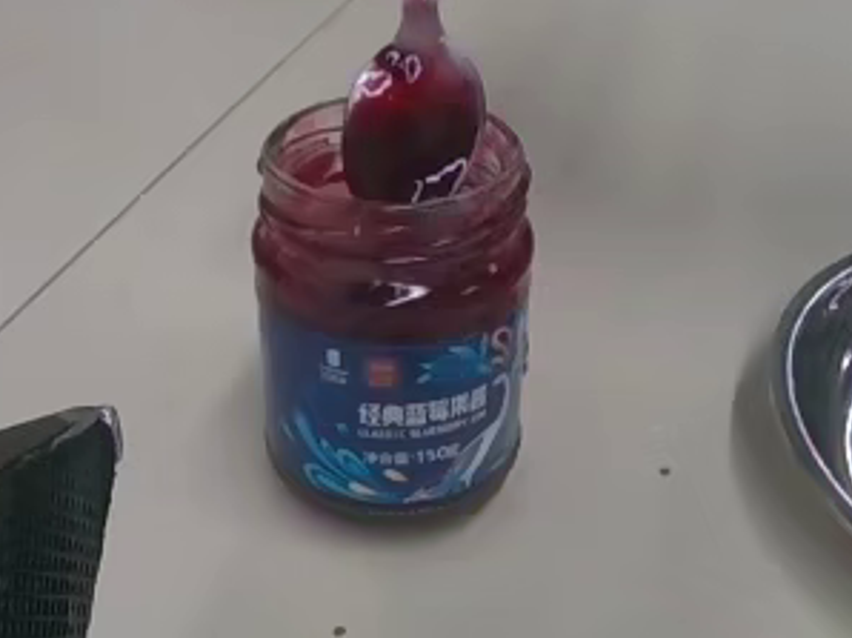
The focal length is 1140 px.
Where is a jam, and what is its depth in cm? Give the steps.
Position in the image: (393, 301)
Edges: (259, 303), (524, 322)
Apparent span = sqrt((524 - 259)**2 + (322 - 303)**2) = 266 px
Physical span ~ 5.2 cm
Depth = focal length * physical span / apparent span = 1140 * 5.2 / 266 = 22.3 cm
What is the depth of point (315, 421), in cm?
22.5
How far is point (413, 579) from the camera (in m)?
0.238
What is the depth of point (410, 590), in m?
0.236
